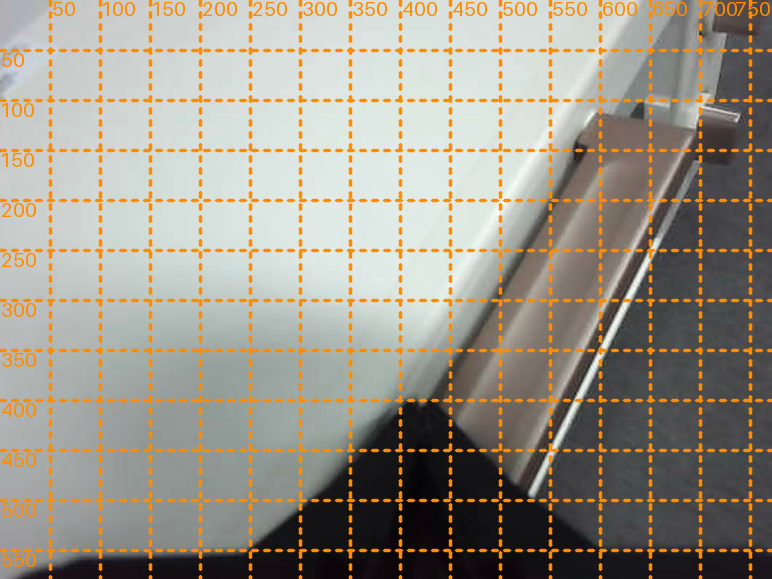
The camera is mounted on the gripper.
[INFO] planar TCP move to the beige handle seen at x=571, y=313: right: 0.032 m; up: 0.015 m
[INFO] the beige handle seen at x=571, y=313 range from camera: 0.146 m
